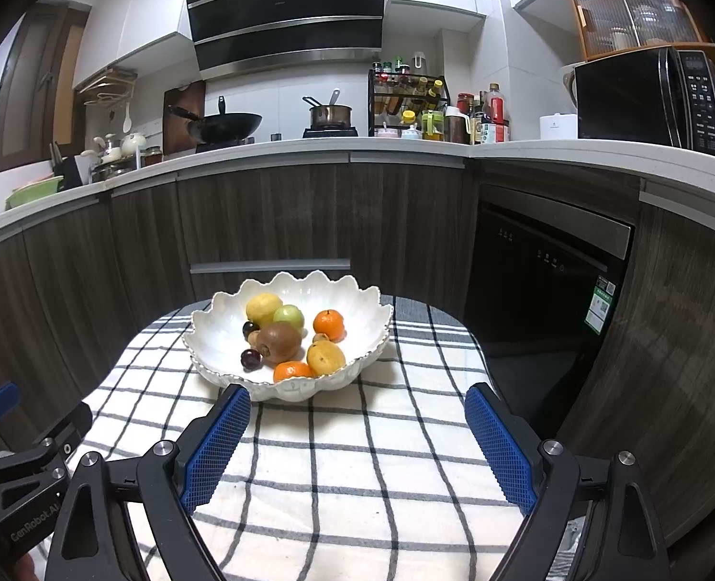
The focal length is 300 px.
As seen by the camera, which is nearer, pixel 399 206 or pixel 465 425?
pixel 465 425

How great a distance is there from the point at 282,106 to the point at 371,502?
5.011ft

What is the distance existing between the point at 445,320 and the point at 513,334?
284 mm

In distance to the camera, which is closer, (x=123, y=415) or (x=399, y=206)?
(x=123, y=415)

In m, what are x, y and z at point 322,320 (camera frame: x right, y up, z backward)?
(-0.050, -0.044, -0.420)

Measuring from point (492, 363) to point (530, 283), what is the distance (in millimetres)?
303

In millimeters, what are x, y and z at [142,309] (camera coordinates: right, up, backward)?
(-914, -71, -1008)

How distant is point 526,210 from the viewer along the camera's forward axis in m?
0.559

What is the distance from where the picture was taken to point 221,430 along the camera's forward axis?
79 mm

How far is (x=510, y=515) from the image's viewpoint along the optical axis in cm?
17.4

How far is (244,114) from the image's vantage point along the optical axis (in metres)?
0.916

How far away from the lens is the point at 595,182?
12.94 inches

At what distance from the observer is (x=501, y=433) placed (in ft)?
0.242

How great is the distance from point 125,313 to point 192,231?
52.3 cm

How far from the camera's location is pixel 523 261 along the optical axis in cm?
59.3

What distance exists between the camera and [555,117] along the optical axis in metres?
0.640

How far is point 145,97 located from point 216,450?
1.914 m

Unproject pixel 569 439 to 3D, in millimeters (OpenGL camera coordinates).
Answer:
(386, -264, -379)

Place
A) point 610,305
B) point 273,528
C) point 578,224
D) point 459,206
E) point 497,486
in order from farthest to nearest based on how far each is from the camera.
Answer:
point 459,206
point 578,224
point 610,305
point 497,486
point 273,528

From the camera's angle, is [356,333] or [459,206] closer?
[356,333]

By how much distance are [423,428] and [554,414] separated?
0.370 m

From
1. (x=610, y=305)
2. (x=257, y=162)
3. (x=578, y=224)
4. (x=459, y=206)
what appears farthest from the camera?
(x=459, y=206)

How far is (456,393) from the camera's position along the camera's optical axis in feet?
1.085
